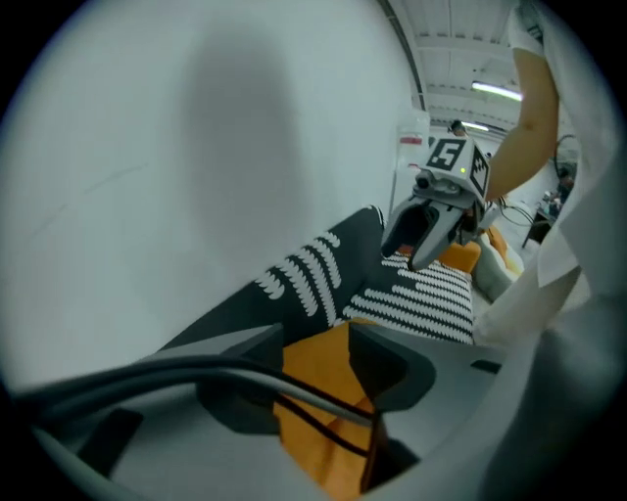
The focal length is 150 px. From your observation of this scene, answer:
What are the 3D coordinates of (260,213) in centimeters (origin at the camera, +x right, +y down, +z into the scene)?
(-12.2, -8.6, 32.3)

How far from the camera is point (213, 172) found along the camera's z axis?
21.6 centimetres

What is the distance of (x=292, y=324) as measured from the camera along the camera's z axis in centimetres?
36.5

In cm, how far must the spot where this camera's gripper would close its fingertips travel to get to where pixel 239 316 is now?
25.1

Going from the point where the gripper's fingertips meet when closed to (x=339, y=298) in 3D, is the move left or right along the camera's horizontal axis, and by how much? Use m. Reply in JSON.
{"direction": "right", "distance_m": 0.088}

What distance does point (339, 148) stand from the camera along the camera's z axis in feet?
1.555

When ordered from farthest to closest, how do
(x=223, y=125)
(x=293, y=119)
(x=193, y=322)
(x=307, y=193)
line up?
1. (x=307, y=193)
2. (x=293, y=119)
3. (x=193, y=322)
4. (x=223, y=125)

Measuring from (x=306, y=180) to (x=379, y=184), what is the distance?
0.735 metres

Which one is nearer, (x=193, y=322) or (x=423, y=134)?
(x=193, y=322)

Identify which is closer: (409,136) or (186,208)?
(186,208)

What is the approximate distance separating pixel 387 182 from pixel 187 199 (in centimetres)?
126.0

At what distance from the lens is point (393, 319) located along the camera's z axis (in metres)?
0.490

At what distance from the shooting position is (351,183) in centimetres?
60.9

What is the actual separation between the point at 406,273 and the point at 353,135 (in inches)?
27.24

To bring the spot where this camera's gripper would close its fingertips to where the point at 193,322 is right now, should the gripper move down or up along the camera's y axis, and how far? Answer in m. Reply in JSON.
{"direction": "down", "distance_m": 0.094}

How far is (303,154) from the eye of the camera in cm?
36.2

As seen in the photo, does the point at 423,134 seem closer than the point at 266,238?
No

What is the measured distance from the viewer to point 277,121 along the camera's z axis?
0.270m

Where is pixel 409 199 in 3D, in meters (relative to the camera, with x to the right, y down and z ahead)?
(0.161, -0.087, 0.214)

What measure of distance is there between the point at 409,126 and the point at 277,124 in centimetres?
134.6

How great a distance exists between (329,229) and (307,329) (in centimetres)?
35.3

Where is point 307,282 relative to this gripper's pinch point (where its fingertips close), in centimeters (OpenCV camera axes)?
(-2.5, 3.4, 29.5)

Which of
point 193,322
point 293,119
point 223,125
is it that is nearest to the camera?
point 223,125

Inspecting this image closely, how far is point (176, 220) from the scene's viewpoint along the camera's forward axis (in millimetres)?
192

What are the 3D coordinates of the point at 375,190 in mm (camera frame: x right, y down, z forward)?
(398, -389, 866)

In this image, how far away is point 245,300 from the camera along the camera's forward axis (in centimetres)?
30.1

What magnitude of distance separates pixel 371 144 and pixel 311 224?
0.620 m
